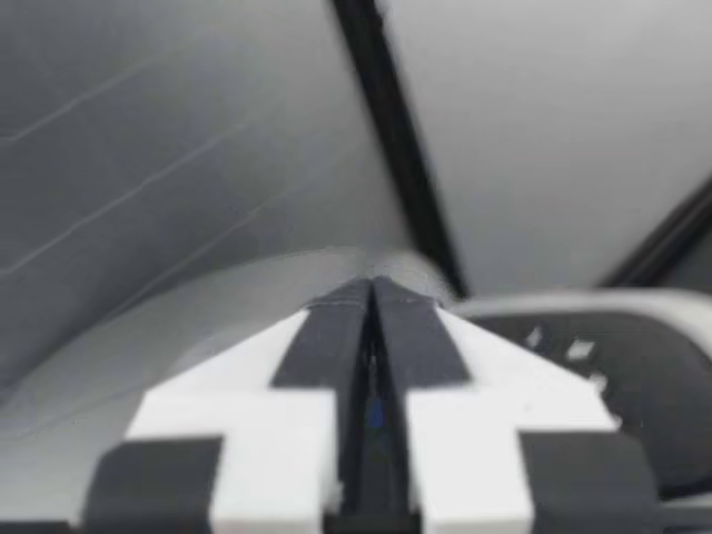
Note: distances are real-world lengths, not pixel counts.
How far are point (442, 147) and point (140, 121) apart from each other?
188mm

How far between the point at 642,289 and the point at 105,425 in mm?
479

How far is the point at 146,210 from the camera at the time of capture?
34.3 centimetres

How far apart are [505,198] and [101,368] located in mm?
301

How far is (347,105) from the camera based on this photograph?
0.401 metres

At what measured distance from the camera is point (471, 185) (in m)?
0.469

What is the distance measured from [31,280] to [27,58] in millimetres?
96

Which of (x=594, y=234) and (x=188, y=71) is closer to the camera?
(x=188, y=71)

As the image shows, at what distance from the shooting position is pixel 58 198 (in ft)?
1.017

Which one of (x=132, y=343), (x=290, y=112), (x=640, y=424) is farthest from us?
(x=290, y=112)

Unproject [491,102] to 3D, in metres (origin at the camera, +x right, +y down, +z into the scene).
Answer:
(0.072, -0.103, 0.454)

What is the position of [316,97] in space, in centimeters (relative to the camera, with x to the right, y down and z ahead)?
(-3.4, -9.0, 38.6)

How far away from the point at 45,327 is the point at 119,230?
0.055m

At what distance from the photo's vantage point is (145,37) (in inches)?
12.35

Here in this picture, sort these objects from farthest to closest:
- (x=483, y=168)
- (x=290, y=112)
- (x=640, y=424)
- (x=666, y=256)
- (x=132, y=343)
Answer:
(x=666, y=256), (x=483, y=168), (x=290, y=112), (x=132, y=343), (x=640, y=424)

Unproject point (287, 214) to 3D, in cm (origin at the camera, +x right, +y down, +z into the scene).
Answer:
(-5.1, -2.8, 40.1)

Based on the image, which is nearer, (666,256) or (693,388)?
(693,388)

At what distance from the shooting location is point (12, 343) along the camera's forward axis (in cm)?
31.7

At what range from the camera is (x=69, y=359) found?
0.318 m

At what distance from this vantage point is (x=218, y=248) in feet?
1.255

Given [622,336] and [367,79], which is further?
[367,79]

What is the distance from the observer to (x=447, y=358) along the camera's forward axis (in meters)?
0.077

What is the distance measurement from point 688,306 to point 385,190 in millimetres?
222
